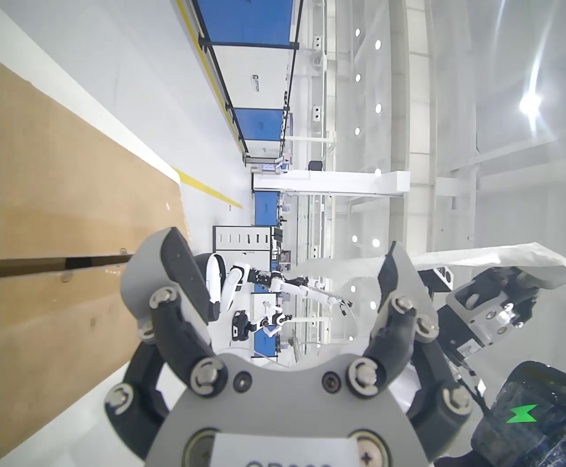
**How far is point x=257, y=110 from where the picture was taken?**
370.6 cm.

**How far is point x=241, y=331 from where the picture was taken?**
438.6 cm.

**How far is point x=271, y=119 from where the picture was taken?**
396.3 cm.

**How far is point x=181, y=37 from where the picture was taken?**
186.2 cm.

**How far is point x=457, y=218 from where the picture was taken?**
479.0 cm.

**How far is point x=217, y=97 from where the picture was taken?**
307.9 cm.

